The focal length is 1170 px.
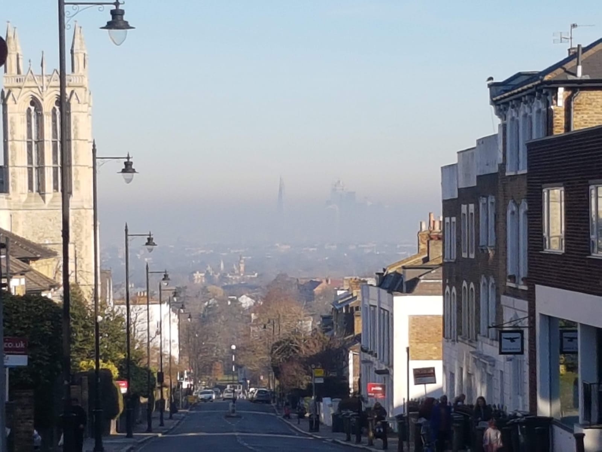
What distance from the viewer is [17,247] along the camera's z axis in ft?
175

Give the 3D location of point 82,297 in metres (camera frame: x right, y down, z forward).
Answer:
(-9.23, 3.00, 49.72)

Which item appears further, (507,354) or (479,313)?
(479,313)

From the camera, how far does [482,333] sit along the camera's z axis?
40.1 m

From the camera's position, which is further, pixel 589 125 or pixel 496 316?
pixel 496 316

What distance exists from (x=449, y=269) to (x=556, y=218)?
777 inches

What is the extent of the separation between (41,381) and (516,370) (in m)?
14.5

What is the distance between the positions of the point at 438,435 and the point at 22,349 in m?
12.4

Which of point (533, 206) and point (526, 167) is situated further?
point (526, 167)

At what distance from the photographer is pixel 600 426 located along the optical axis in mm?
23750

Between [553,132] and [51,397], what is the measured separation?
14.9 metres

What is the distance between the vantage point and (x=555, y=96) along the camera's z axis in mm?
31891

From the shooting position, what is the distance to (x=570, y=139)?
82.7 feet

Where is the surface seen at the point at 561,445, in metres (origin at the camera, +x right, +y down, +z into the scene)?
(5.60, 4.70, 25.22)

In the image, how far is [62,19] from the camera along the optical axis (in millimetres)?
24094

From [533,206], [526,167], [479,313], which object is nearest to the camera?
[533,206]

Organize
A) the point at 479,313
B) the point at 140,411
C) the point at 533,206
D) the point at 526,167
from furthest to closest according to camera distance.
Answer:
1. the point at 140,411
2. the point at 479,313
3. the point at 526,167
4. the point at 533,206

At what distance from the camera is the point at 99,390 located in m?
39.2

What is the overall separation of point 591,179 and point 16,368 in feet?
44.8

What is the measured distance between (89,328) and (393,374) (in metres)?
14.1

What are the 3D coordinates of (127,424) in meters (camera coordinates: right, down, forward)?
(-6.41, 7.33, 43.38)

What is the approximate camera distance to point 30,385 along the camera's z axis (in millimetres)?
28031

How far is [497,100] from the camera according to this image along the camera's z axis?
36.2 m
